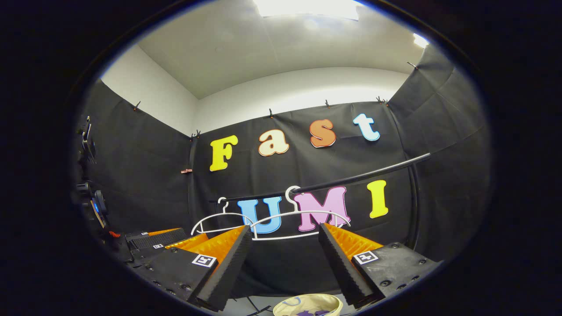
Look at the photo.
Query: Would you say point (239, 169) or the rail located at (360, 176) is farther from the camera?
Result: Point (239, 169)
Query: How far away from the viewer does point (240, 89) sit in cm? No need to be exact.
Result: 202 centimeters
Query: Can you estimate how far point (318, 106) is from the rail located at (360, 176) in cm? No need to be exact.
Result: 101 centimeters
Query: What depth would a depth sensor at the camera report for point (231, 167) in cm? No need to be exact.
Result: 101 centimeters
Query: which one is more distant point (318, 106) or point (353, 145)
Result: Point (318, 106)
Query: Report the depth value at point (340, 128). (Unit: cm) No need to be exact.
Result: 101 centimeters
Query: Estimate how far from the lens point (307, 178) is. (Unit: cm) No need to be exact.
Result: 91 centimeters
